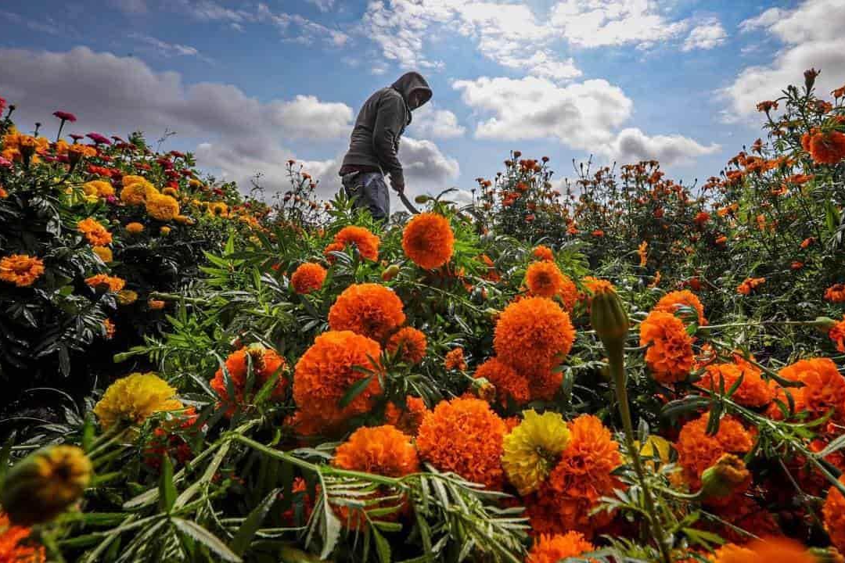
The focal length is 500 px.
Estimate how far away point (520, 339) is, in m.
0.50
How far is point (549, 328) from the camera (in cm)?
49.8
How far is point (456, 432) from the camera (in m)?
0.39
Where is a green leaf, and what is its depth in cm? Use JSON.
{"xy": [205, 539], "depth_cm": 27.7}
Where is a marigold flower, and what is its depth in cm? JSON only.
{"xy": [578, 482], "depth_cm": 37.1}
